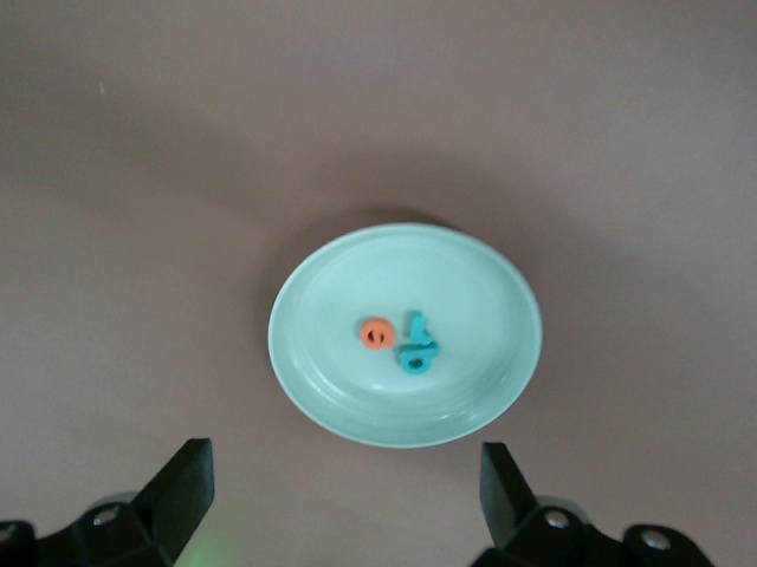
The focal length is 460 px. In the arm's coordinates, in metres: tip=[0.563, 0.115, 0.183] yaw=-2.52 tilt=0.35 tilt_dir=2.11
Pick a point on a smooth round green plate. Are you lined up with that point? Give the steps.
Smooth round green plate: at (387, 271)
Spot straight below the gripper: (369, 258)
Offset right in the picture ~ 0.013 m
Offset up in the picture ~ -0.011 m
Picture right, in the arm's axes = (cos(yaw), sin(yaw)) = (cos(-2.52), sin(-2.52)) = (-0.813, -0.582)
Picture up, in the arm's axes = (-sin(yaw), cos(yaw)) = (0.582, -0.813)
Move = offset right * picture right + offset up * picture up = 0.013 * (-0.813, -0.582) + (-0.011) * (0.582, -0.813) = (-0.017, 0.001) m
Goal = tip + move = (0.563, 0.115) + (-0.017, 0.001) = (0.546, 0.116) m
Distance to move = sqrt((-0.017)**2 + 0.001**2) = 0.017 m
Lined up (within 0.02 m)? 0.017 < 0.02, so yes
